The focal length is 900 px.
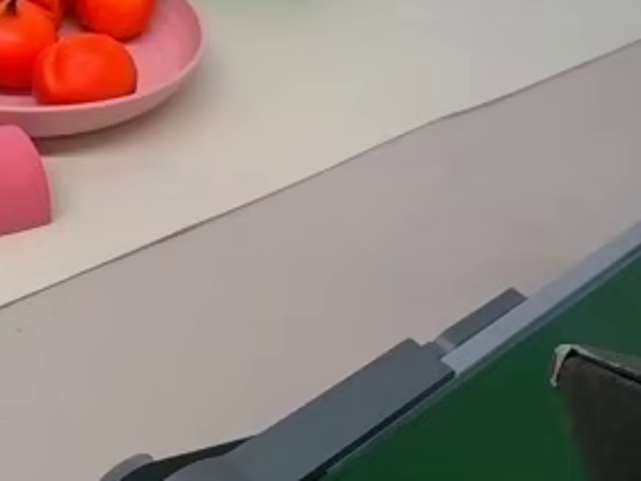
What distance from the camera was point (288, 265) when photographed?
359mm

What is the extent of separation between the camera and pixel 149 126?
1.352ft

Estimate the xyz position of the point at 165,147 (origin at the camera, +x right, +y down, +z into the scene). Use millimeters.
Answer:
(-69, -42, 401)

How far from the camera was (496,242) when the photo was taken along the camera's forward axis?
410 millimetres

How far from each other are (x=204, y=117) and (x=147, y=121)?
3.0 centimetres

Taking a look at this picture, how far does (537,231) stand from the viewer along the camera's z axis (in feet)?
1.401

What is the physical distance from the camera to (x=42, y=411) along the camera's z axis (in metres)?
0.269

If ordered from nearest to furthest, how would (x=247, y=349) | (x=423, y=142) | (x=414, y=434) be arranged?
(x=414, y=434), (x=247, y=349), (x=423, y=142)

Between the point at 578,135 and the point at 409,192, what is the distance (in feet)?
0.441

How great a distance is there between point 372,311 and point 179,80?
0.464 ft

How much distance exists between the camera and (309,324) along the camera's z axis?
333mm

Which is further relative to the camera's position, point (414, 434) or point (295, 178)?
point (295, 178)

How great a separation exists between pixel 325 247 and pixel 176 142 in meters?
0.088

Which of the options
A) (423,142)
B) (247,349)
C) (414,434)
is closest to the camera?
(414,434)

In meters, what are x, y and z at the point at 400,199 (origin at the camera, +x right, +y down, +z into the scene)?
(0.034, -0.018, 0.419)

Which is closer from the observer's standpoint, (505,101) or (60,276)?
(60,276)

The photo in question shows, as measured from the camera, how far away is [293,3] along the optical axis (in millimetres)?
564

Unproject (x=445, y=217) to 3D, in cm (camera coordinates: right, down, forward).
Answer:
(5.4, -1.0, 41.7)

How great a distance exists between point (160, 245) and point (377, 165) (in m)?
0.130

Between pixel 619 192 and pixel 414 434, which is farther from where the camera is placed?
pixel 619 192

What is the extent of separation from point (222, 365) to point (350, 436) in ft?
0.392

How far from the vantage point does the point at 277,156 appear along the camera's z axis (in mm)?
419

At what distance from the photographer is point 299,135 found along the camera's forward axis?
440mm
